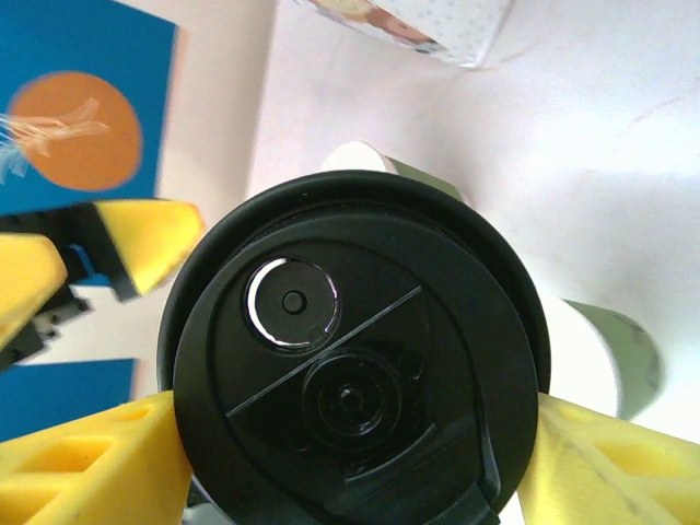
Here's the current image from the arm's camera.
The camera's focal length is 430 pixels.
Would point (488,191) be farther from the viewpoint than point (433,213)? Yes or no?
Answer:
Yes.
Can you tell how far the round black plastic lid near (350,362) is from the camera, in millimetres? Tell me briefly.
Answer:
Close to 82 millimeters.
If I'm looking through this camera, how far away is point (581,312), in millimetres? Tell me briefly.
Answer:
Point (581,312) sits about 195 millimeters away.
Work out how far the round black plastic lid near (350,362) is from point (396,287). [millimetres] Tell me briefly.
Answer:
Around 17 millimeters.
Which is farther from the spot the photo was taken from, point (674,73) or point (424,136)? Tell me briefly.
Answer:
Point (424,136) is the more distant one.
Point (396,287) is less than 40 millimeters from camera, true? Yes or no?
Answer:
No.
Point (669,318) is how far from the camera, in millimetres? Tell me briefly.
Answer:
Roughly 243 millimeters.
